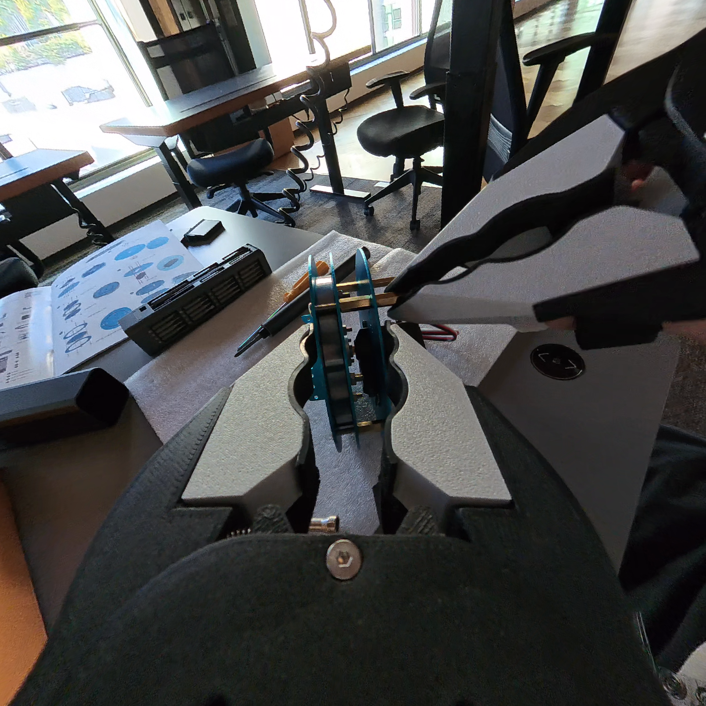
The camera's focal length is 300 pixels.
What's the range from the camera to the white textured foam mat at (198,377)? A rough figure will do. 1ft, roughly.
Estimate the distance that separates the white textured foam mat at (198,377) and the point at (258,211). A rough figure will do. 8ft
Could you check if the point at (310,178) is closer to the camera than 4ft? No.
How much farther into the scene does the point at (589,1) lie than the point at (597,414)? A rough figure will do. Depth difference is 15ft.
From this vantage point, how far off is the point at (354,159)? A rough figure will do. Looks like 9ft.
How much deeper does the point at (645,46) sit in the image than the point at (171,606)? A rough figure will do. 10ft more distance.
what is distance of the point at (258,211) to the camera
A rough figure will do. About 7ft.
